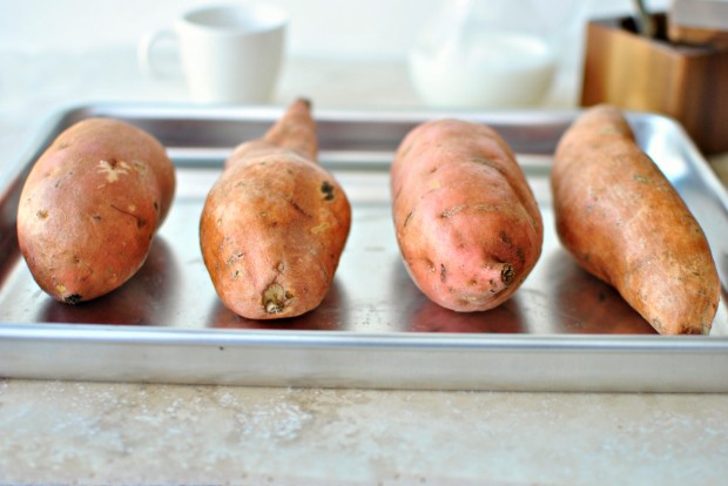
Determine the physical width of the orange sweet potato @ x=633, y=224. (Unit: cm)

It measures about 6.9 centimetres.

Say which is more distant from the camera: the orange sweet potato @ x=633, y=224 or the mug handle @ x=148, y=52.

Probably the mug handle.

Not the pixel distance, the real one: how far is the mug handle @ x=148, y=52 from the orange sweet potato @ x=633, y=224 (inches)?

About 18.1 inches apart.

